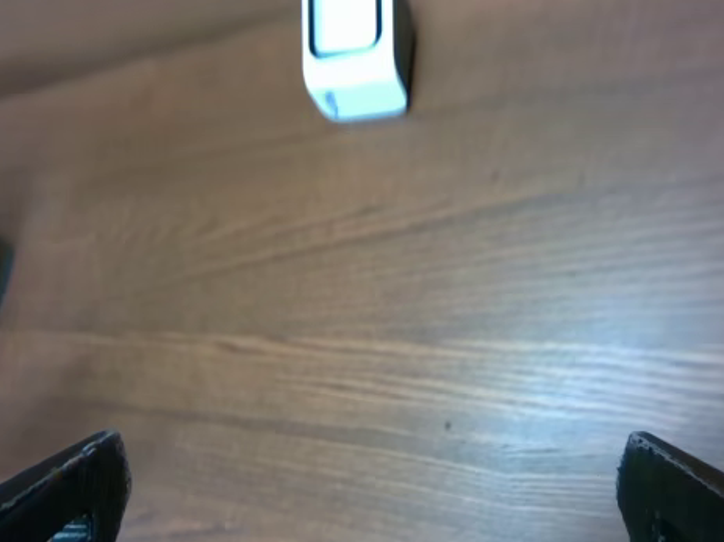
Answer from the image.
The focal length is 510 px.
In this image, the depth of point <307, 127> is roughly 521 mm.
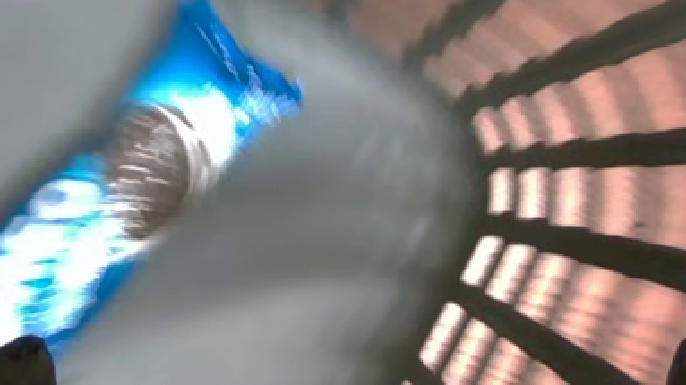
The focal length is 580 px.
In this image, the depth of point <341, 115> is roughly 255 mm.
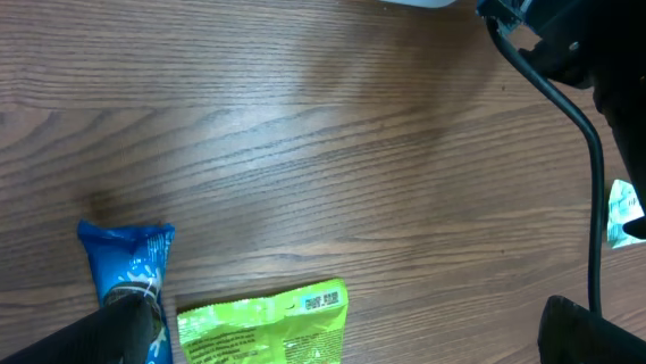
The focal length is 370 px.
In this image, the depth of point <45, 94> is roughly 263 mm.
